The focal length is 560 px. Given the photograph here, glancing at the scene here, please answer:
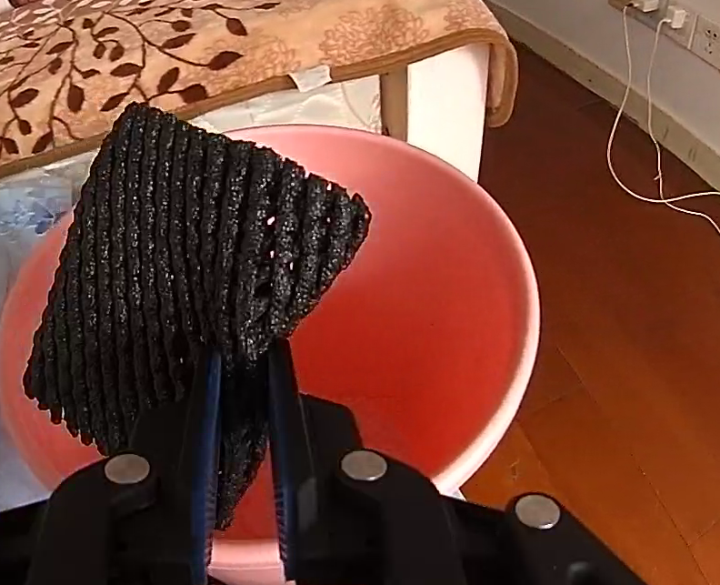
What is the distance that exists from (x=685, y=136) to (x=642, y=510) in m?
0.807

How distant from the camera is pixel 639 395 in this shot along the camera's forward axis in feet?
2.440

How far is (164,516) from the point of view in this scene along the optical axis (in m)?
0.073

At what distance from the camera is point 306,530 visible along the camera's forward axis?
0.246ft

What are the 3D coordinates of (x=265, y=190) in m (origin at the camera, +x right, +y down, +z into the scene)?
(-0.020, -0.022, 0.118)

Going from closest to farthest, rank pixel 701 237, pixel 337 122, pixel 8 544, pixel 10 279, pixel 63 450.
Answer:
pixel 8 544 → pixel 63 450 → pixel 10 279 → pixel 337 122 → pixel 701 237

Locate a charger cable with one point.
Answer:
(661,199)

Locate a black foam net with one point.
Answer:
(178, 268)

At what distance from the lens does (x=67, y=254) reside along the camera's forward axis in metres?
0.138

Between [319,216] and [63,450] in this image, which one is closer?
[319,216]

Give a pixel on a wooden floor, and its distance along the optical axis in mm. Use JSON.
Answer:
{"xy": [705, 378], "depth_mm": 751}

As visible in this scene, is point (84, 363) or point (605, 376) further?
point (605, 376)

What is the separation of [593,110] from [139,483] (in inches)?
53.41

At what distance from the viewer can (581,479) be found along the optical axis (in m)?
0.669

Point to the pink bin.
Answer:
(433, 332)

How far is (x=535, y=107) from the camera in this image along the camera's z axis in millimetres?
1221

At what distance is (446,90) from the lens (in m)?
0.520

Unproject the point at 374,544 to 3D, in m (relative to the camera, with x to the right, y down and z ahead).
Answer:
(0.003, 0.035, 0.073)

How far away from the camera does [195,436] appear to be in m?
0.087

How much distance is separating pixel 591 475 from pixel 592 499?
0.034 meters

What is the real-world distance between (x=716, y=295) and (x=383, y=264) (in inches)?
32.64
